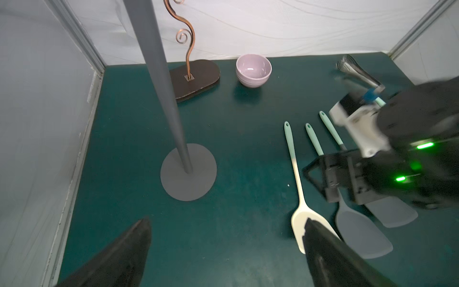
how far forward must the claw go to be level with the kitchen utensil rack at x=189, y=173
[cm] Just the number. -> 25.8
What distance lies between the cream spatula at x=296, y=173 and the tips of the gripper, in cm? Just the number. -> 36.8
In order to align with the kitchen utensil rack at x=189, y=173, should the arm translate left or right? -> left
